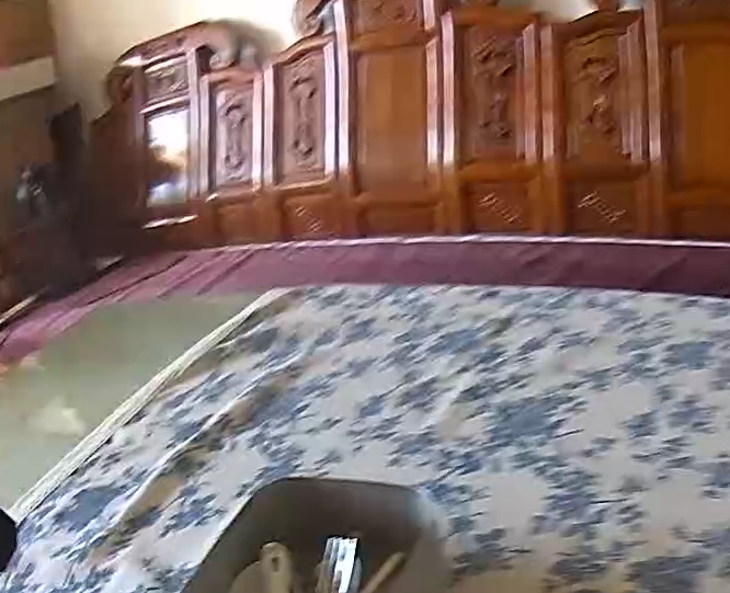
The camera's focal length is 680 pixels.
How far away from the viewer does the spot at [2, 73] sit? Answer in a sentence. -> The distance between the lens and the spot at [2, 73] is 181 centimetres.
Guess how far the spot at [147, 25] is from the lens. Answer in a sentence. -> The camera sees the spot at [147, 25] at a depth of 188 centimetres.
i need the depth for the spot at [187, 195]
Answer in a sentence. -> The spot at [187, 195] has a depth from the camera of 188 centimetres.
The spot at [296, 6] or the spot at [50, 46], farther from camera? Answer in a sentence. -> Comparing the spot at [50, 46] and the spot at [296, 6], the more distant object is the spot at [50, 46].
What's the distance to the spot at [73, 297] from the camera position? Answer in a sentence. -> Relative to the camera, the spot at [73, 297] sits at a depth of 170 centimetres.
